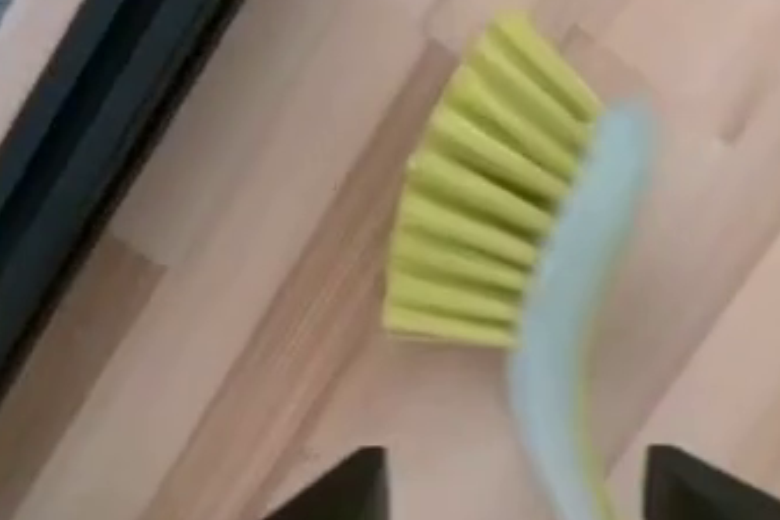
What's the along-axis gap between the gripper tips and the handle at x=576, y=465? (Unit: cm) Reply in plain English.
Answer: Measured along the approach axis, the fingertips are short of the handle at x=576, y=465 by 6.6 cm.
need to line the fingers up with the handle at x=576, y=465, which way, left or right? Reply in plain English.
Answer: With respect to the fingers, the handle at x=576, y=465 is located on the right.
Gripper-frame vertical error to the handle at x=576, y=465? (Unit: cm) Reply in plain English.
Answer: The TCP, moving up or down in gripper coordinates to center on the handle at x=576, y=465, needs to go 3.2 cm down.
